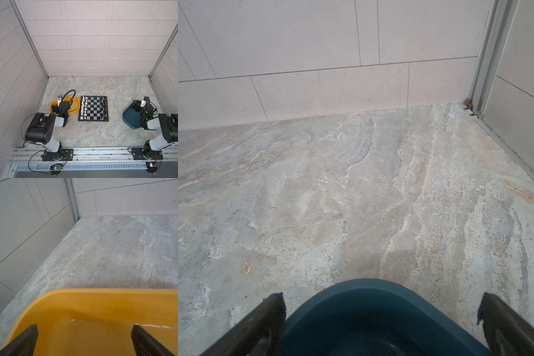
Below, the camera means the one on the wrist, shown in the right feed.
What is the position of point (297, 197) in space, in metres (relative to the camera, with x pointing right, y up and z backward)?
(-0.072, -0.024, -0.266)

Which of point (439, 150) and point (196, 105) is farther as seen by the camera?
point (196, 105)

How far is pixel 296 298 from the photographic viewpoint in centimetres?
17.4

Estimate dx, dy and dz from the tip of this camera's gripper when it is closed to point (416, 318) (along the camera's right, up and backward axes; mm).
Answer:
(22, -13, -9)

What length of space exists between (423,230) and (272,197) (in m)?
0.193

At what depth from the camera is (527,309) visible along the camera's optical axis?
136 millimetres

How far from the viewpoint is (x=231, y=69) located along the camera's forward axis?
417 mm

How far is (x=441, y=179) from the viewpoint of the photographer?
0.837 ft

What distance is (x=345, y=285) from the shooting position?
10.6cm

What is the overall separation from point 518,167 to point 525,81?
0.161 m

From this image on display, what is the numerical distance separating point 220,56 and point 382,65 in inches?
11.57

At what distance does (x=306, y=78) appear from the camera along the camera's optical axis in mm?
426

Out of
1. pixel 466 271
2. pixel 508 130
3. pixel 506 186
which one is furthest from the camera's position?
pixel 508 130

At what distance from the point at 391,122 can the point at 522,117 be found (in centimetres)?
23.0

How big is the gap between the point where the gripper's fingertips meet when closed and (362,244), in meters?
0.112

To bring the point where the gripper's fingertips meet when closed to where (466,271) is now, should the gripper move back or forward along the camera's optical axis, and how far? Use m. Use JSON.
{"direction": "forward", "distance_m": 0.075}

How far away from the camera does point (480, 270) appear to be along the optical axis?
0.539 feet

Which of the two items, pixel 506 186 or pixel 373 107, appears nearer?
pixel 506 186

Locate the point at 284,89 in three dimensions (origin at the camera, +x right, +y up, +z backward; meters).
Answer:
(-0.140, 0.167, -0.438)

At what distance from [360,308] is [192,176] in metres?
0.329

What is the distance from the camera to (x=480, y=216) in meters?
0.205

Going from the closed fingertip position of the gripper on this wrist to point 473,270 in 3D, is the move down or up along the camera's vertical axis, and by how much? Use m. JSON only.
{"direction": "down", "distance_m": 0.022}

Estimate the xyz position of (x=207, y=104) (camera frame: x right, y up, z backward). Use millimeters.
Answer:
(-293, 137, -454)

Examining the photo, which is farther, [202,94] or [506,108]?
[202,94]

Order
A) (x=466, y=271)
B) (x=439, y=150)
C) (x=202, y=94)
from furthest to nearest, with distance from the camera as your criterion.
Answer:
(x=202, y=94)
(x=439, y=150)
(x=466, y=271)

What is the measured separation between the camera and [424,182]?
254mm

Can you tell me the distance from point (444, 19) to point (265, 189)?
16.10 inches
